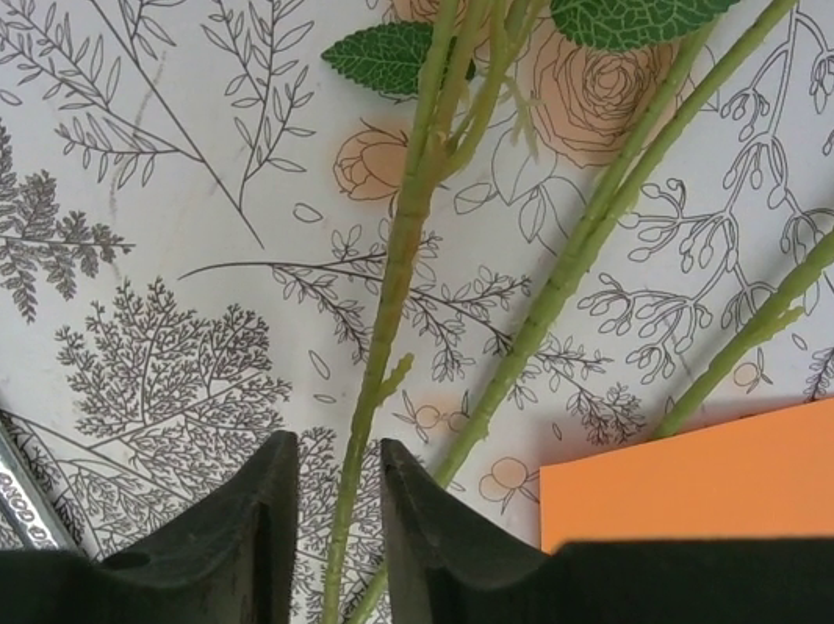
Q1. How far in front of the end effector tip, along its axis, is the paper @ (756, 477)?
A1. 0.9 centimetres

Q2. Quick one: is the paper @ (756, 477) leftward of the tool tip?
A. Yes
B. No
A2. B. No

